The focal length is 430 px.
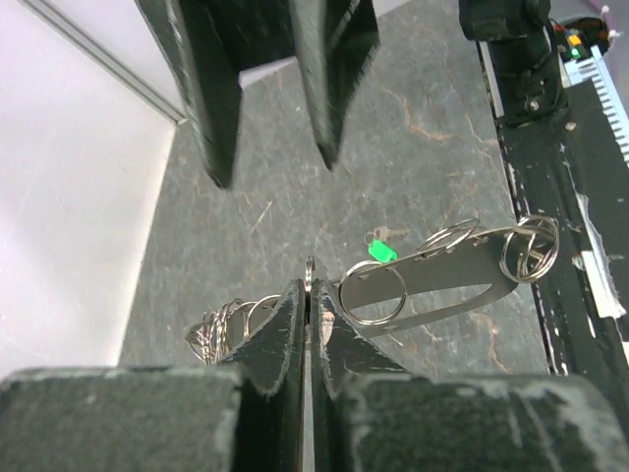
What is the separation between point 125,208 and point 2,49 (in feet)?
1.17

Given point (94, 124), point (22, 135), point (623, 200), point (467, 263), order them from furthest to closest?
point (94, 124) > point (22, 135) > point (623, 200) > point (467, 263)

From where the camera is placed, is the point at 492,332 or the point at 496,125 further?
the point at 496,125

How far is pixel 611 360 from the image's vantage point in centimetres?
38.1

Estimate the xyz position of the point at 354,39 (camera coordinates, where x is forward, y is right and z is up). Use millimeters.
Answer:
(177, 17, 82)

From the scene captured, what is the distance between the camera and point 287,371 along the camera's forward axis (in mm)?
78

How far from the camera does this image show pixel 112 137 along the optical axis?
92.4cm

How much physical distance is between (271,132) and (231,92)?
2.149ft

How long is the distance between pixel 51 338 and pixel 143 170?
41.7 cm

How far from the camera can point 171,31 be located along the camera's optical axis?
15.2 cm

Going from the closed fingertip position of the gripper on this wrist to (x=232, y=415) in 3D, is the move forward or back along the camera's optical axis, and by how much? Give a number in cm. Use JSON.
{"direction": "back", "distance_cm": 11.6}

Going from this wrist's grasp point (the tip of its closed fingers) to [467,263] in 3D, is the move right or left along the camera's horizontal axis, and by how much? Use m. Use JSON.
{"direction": "right", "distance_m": 0.054}

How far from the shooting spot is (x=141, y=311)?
0.81 m

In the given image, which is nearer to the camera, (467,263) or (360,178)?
(467,263)

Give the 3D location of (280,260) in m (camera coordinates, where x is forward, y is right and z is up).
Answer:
(0.664, -0.053, -0.038)

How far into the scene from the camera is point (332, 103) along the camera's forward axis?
14.2 centimetres

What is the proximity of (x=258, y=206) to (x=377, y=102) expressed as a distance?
0.27 meters

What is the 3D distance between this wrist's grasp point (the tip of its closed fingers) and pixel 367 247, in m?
0.44

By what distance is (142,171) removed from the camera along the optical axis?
0.97 meters

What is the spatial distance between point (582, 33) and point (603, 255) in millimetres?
309

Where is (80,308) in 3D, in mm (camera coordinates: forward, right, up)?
(777, -432, -133)

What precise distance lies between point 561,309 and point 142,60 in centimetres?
95.3

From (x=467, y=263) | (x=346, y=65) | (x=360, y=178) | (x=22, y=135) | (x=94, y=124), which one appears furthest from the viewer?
(x=94, y=124)

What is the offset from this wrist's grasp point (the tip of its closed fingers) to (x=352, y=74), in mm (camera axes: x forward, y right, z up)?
(25, 17, 85)

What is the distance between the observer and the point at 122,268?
2.848ft

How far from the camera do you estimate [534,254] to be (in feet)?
0.49

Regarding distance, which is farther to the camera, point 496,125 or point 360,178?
point 360,178
